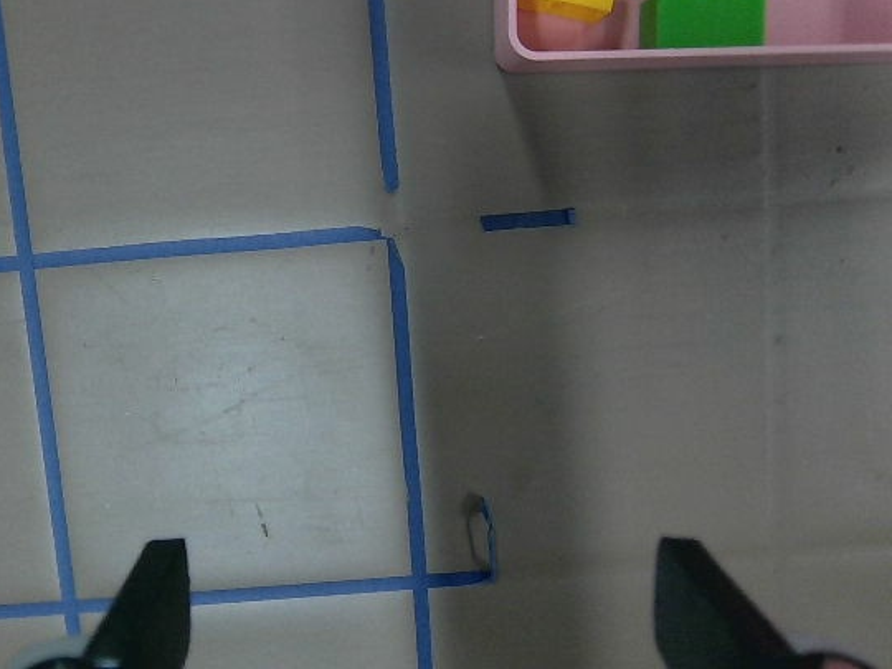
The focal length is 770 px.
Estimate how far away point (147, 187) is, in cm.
49.3
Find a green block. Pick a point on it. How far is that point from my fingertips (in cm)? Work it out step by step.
Where the fingertips would meet: at (427, 550), depth: about 16.0 cm
Green block: at (684, 15), depth: about 44.6 cm
Ahead = object depth - fingertip depth = 44.6 - 16.0 = 28.6 cm
Right of the fingertips: about 17.2 cm
Down from the fingertips: about -20.9 cm
Total distance = sqrt(ahead^2 + right^2 + down^2) = sqrt(28.6^2 + 17.2^2 + (-20.9)^2) = 39.4 cm
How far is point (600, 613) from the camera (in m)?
0.521
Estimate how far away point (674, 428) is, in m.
0.507
